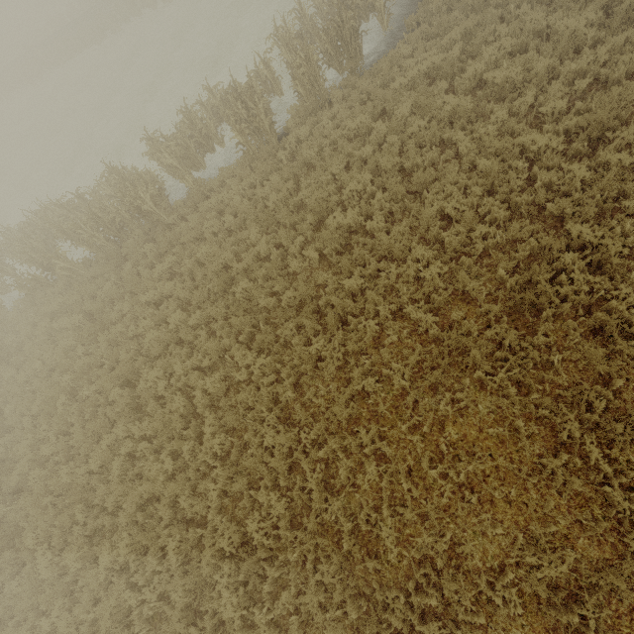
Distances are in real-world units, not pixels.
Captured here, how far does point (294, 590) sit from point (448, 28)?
15763mm

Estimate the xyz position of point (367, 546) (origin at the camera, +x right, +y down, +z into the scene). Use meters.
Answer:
(0.95, 4.34, 6.00)

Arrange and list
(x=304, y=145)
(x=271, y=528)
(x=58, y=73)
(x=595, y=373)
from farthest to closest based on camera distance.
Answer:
(x=58, y=73)
(x=304, y=145)
(x=271, y=528)
(x=595, y=373)

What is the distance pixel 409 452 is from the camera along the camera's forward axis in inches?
249

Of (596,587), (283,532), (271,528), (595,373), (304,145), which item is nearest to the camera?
(596,587)

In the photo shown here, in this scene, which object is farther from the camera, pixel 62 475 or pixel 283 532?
pixel 62 475

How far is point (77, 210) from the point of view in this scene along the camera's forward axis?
14836 mm

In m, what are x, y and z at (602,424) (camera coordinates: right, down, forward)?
(4.70, 1.77, 5.21)

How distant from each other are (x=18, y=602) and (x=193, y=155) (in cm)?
1511

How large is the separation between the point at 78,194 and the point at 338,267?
14.0 m

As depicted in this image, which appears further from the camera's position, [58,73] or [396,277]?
[58,73]

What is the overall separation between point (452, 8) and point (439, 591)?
52.3 feet

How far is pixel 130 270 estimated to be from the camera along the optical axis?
1209cm

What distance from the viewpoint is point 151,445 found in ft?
29.2

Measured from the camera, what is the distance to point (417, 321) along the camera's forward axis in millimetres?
7277

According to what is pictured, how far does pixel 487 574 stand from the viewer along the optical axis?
5.11 m

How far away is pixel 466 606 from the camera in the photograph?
5156 millimetres

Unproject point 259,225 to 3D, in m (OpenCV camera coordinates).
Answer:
(-1.83, -2.90, 10.02)

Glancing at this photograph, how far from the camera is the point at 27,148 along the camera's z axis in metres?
26.6

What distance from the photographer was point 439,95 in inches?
362

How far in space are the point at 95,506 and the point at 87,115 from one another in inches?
1085

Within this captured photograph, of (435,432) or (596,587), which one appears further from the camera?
(435,432)
